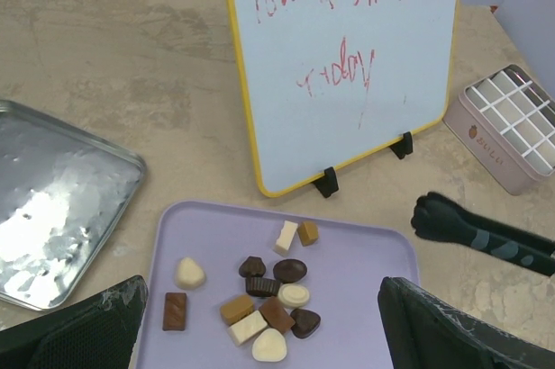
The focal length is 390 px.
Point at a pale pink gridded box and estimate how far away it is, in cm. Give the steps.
Position in the image: (504, 117)
Edges: (472, 84), (554, 171)
Size in pixels = sqrt((554 - 472)^2 + (171 - 84)^2) = 120 px
Physical size ≈ 18.2 cm
Depth = focal length * physical size / size in pixels = 390 * 18.2 / 120 = 59.1 cm
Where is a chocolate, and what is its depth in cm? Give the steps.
Position in the image: (289, 270)
Edges: (273, 270), (306, 270)
Size in pixels = 306 - 273 = 33 px
Physical size ≈ 3.6 cm
Depth = focal length * physical size / size in pixels = 390 * 3.6 / 33 = 42.5 cm
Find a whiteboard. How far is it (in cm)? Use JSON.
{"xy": [345, 58], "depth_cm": 43.0}
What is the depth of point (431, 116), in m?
0.570
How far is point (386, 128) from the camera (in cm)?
51.7
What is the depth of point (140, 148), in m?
0.446
